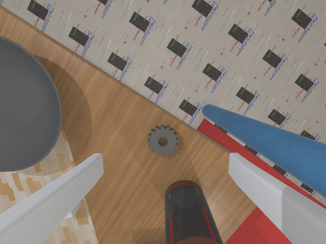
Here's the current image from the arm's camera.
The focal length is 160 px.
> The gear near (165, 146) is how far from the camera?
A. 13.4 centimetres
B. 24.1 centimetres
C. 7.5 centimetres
B.
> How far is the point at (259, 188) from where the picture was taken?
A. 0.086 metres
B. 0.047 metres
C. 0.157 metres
A.
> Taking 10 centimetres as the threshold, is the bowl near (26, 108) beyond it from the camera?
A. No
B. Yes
B.
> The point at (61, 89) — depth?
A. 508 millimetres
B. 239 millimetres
B.
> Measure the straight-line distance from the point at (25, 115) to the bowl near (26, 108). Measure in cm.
1.0 centimetres
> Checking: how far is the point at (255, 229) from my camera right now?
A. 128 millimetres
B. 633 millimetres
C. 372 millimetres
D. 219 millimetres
C.
